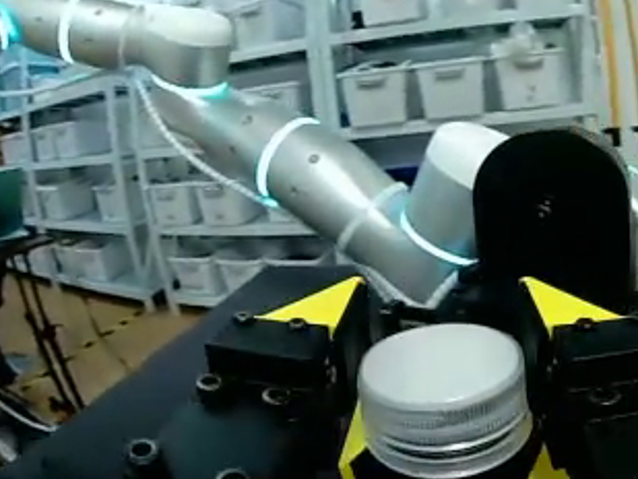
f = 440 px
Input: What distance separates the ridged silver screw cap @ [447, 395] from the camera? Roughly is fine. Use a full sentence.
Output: The ridged silver screw cap @ [447, 395] is at a depth of 0.08 m.
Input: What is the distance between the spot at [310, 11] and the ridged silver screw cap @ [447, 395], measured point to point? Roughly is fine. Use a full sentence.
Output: The 3D distance between the spot at [310, 11] and the ridged silver screw cap @ [447, 395] comes to 1.88 m.
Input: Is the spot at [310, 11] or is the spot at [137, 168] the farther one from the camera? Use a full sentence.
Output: Of the spot at [310, 11] and the spot at [137, 168], the more distant from the viewpoint is the spot at [137, 168].
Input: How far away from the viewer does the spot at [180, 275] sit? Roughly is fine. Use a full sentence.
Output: The spot at [180, 275] is at a depth of 2.03 m.
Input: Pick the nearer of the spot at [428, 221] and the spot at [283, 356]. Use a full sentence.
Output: Checking the spot at [428, 221] against the spot at [283, 356], the one with less depth is the spot at [283, 356].
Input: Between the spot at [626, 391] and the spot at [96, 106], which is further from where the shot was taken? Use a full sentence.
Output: Checking the spot at [96, 106] against the spot at [626, 391], the farther from the camera turns out to be the spot at [96, 106].
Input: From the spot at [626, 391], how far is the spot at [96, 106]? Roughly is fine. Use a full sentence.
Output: The distance from the spot at [626, 391] to the spot at [96, 106] is 2.60 m.
